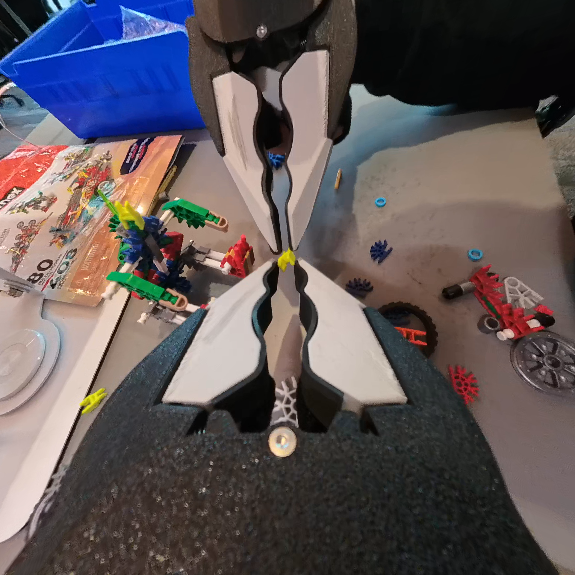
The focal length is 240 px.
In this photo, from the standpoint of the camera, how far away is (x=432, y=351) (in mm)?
164

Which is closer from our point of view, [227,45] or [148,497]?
[148,497]

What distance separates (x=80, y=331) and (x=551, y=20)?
46.6cm

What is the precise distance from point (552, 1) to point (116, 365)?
44.0cm

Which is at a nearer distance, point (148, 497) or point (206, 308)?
point (148, 497)

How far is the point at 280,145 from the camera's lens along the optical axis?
186 millimetres

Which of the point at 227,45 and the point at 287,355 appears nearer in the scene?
the point at 227,45

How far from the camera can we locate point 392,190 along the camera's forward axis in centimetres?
23.7

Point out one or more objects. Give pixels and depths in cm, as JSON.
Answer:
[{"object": "white board", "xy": [77, 388], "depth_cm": 20.3}, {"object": "printed bag", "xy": [72, 211], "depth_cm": 30.7}, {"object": "red wheeled assembly", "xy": [513, 311], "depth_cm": 15.3}, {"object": "dark sleeve", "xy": [451, 46], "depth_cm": 19.4}, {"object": "white snowflake connector", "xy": [285, 395], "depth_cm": 17.3}, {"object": "blue bin", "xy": [102, 81], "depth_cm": 30.0}]

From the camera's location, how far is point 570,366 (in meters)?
0.148

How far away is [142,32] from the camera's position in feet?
1.174

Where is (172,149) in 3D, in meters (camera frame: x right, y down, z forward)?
(-0.143, -0.171, 0.300)

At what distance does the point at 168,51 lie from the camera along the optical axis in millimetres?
259

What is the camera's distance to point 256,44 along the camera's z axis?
128 millimetres

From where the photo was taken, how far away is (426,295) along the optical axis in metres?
0.187

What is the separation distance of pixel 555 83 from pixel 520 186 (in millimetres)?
106

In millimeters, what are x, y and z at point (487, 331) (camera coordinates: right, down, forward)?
(137, 30, 166)

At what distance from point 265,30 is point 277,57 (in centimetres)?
1.6
